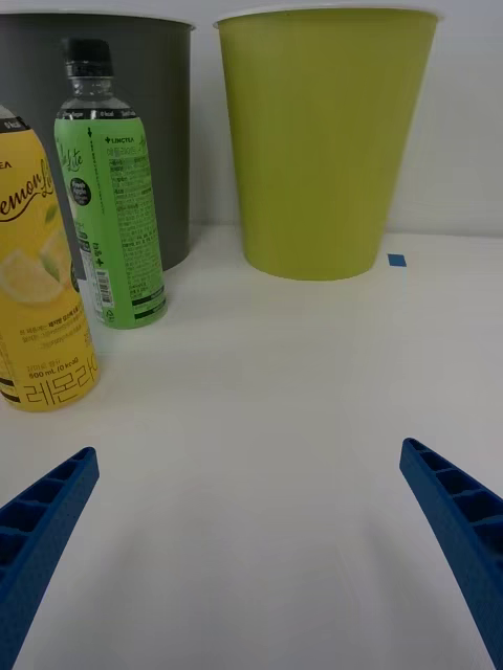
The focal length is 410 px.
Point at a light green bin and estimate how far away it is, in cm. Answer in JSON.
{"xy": [320, 148], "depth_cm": 36.0}
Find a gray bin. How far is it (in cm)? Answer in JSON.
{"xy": [157, 127], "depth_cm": 37.8}
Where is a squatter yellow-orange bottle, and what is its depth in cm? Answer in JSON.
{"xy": [43, 305], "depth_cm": 23.3}
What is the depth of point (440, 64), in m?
0.465
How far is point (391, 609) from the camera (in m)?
0.166
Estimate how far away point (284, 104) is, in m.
0.345
